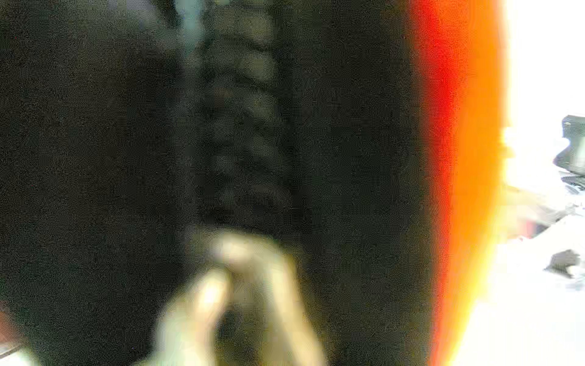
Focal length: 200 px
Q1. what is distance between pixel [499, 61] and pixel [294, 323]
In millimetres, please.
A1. Approx. 114mm

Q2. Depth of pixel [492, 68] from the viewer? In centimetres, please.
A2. Approx. 5.9cm

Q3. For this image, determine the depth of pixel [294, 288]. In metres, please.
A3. Approx. 0.090m

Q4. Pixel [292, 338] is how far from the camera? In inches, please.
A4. Approx. 3.5in

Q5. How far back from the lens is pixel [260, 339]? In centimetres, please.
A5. Approx. 10.8cm

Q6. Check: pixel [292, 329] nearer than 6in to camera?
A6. Yes

